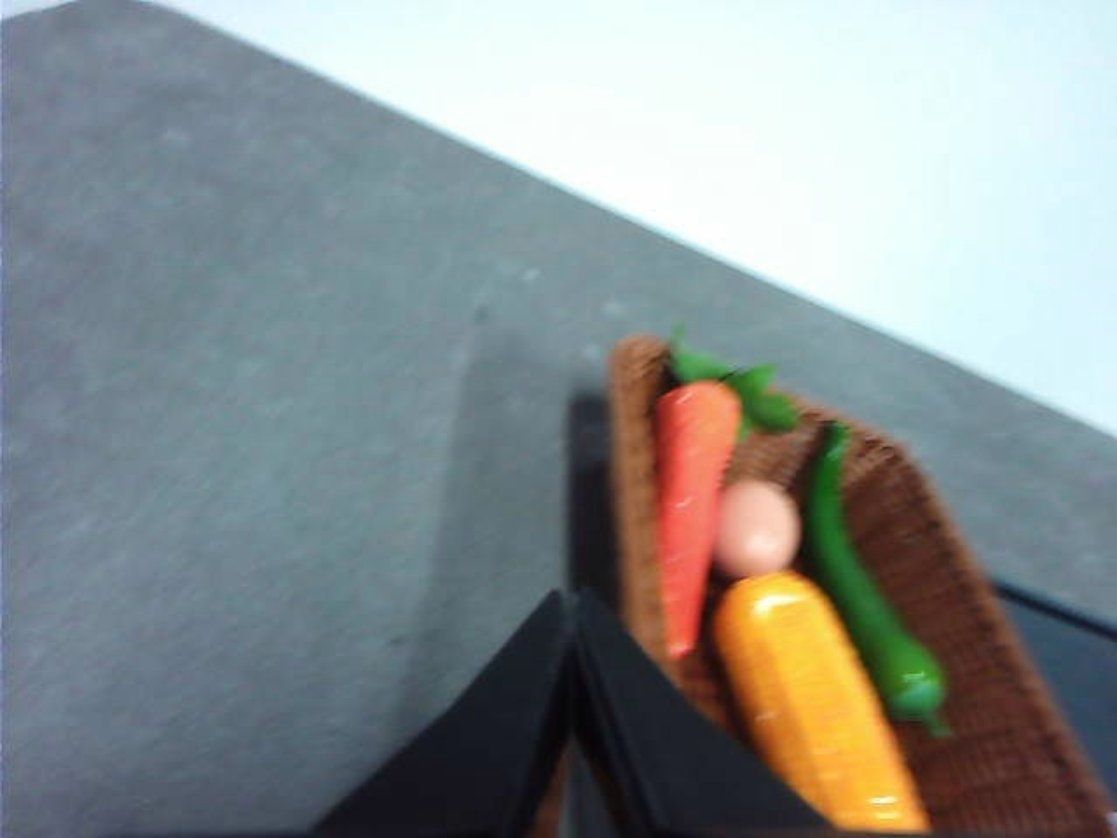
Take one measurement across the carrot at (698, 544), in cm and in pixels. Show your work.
Actual size ≈ 12.2 cm
Edge pixels: (698, 381), (698, 636)
Size in the image = 636 - 381 = 255 px
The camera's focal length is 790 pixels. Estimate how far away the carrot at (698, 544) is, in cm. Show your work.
Distance from the camera = focal length · actual size / size in the image = 790 · 12.2 / 255 = 37.8 cm
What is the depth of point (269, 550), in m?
0.302
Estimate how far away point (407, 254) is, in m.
0.524
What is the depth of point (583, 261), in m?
0.640
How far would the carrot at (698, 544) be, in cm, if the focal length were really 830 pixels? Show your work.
Distance from the camera = focal length · actual size / size in the image = 830 · 12.2 / 255 = 39.7 cm
